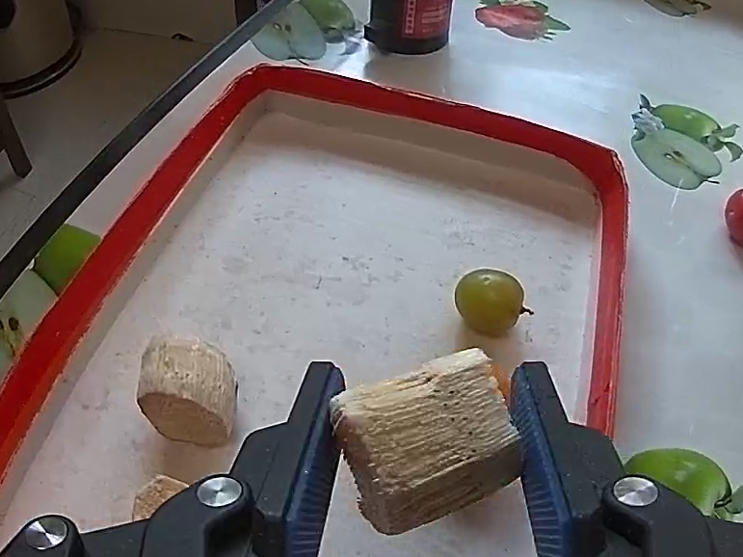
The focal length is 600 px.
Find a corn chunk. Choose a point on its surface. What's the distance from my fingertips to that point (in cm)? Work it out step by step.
Where the fingertips would meet: at (424, 380), depth ≈ 13.1 cm
Corn chunk: at (426, 439), depth ≈ 10.2 cm
Ahead = object depth − fingertip depth = 10.2 − 13.1 = -2.9 cm
Right of the fingertips ≈ 0.0 cm
Down from the fingertips ≈ 0.4 cm
Straight-line distance = √(ahead² + right² + down²) = √((-2.9)² + 0.0² + 0.4²) = 2.9 cm
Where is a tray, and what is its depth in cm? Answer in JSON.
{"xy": [611, 268], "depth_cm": 25.1}
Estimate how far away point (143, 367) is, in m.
0.187
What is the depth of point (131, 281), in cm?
23.9
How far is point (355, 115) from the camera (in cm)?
32.1
